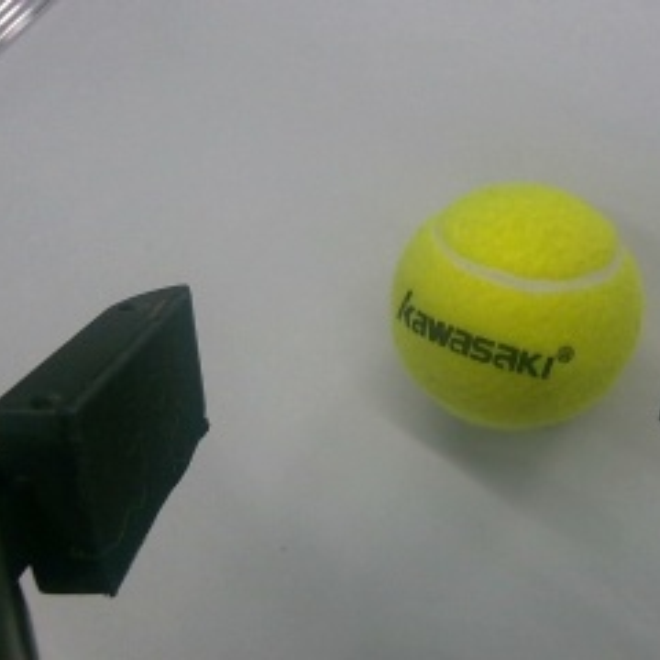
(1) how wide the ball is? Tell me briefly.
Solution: About 6.2 centimeters, judging by the image.
